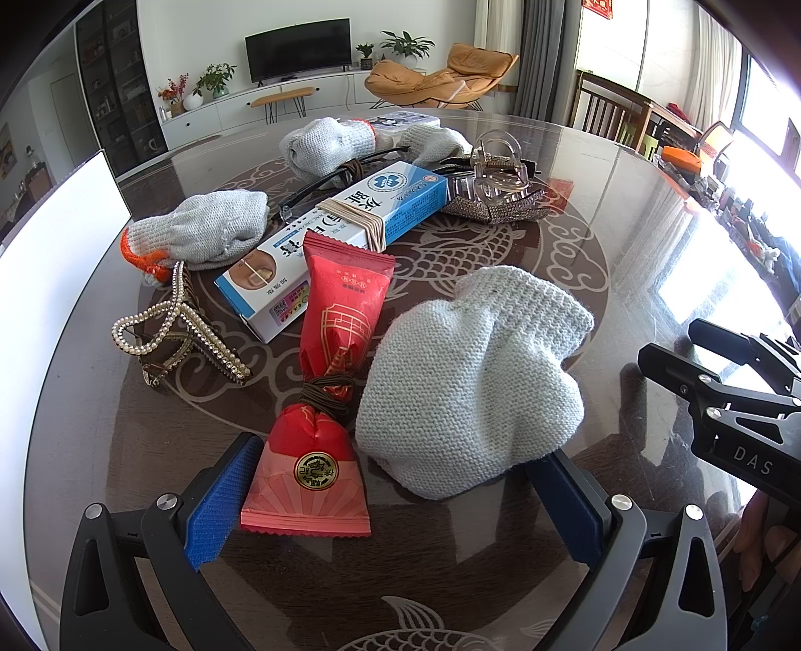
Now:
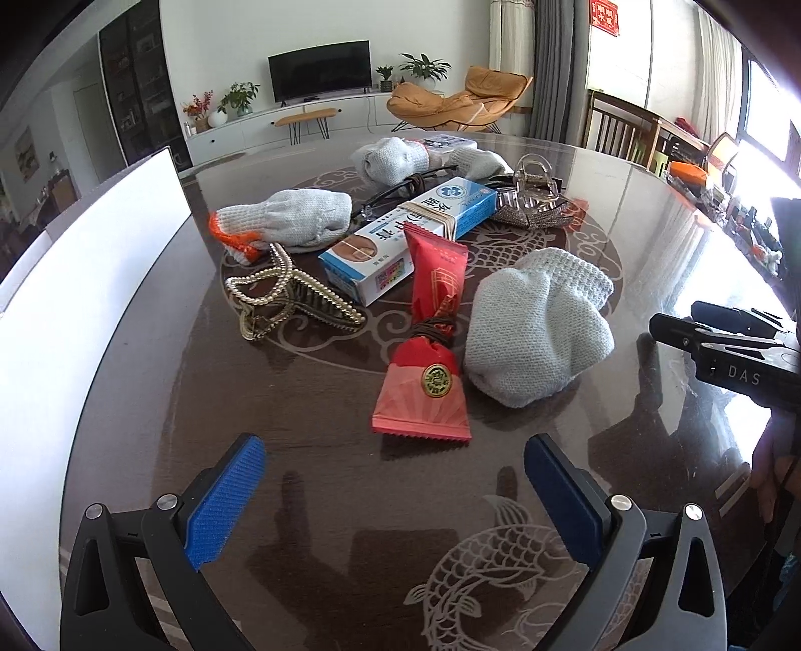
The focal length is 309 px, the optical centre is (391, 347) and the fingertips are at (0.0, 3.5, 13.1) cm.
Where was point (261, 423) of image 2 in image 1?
[157, 486]
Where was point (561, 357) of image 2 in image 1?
[495, 447]
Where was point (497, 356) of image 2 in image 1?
[395, 448]
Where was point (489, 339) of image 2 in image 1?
[385, 422]
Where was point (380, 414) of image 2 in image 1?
[250, 508]
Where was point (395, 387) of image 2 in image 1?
[264, 480]
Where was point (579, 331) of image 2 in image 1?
[528, 409]
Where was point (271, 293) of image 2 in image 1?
[156, 337]
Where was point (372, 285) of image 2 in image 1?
[268, 319]
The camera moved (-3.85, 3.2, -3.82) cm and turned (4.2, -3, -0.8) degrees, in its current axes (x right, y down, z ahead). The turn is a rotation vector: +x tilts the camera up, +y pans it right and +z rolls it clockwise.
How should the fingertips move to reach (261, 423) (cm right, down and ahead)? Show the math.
Match in image 1: (157, 486)
Lens distortion: too large to triangulate
Estimated depth ≈ 14.0 cm
Right of the camera ≈ -6.5 cm
Down from the camera ≈ 3.8 cm
From the fingertips = (right, down, depth) - fingertips = (-6.5, 3.8, 14.0) - (0.0, 3.5, 13.1) = (-6.5, 0.3, 0.9) cm
Between the fingers? no
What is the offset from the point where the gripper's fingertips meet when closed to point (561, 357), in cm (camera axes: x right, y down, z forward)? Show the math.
Match in image 1: (495, 447)
Lens distortion: large, but it mostly cancels out here
Corrected for the turn = (495, 447) rotated by (-4.2, 3, 0.8) degrees = (515, 477)
Parallax in y = 477 - 357 = 120 px
Pixels from centre = 477 - 347 = 130 px
Depth = (focal length * move down - pixels from centre * move ahead) / parallax = (309 * 3.2 - 130 * (-3.82)) / 120 = (988.8 - (-496.6)) / 120 = 1485.4 / 120 = 12.4 cm
Right of the camera ≈ 7.6 cm
Down from the camera ≈ 0.5 cm
From the fingertips = (right, down, depth) - fingertips = (7.6, 0.5, 12.4) - (0.0, 3.5, 13.1) = (7.6, -3.0, -0.7) cm
Between the fingers? no
